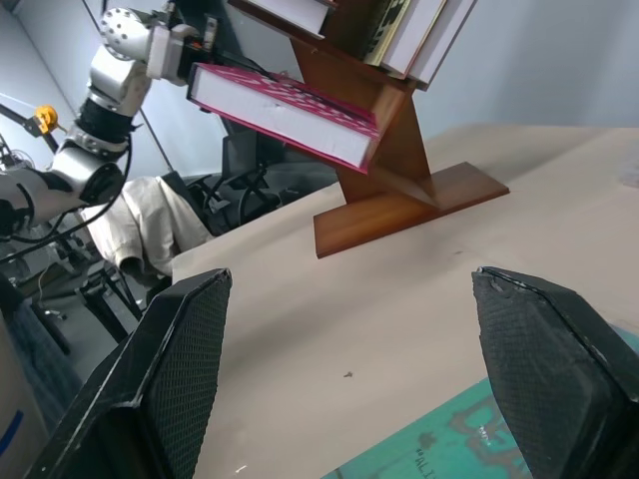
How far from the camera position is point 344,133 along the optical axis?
12.13 inches

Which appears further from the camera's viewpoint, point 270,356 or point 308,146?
point 270,356

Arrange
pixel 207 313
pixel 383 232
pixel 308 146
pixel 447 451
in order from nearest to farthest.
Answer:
pixel 207 313
pixel 447 451
pixel 308 146
pixel 383 232

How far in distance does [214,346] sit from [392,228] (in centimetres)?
50.0

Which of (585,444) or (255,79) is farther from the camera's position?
(255,79)

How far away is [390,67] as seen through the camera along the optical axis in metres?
0.43

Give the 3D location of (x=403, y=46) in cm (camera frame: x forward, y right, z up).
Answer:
(41.6, 9.4, 20.9)

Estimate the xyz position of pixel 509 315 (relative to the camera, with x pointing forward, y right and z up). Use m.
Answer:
(0.082, 0.041, -0.016)

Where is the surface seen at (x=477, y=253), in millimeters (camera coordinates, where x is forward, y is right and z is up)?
(445, 185, -15)

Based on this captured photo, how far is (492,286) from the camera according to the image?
0.09 meters

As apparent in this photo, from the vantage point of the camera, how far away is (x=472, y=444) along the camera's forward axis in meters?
0.23

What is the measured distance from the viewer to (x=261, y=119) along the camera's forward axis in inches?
12.43

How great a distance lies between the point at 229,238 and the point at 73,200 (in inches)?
15.25

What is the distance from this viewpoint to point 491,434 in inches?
9.27

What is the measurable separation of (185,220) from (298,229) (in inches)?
41.21

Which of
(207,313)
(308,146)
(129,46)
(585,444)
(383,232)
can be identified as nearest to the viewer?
(585,444)

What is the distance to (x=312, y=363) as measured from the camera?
0.39 m

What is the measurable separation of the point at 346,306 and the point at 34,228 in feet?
1.20

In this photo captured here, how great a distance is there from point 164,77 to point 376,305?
329 mm

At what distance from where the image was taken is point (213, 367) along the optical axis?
8.7cm

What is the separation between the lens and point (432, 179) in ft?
2.17

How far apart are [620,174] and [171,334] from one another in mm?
582

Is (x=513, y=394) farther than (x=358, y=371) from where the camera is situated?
No
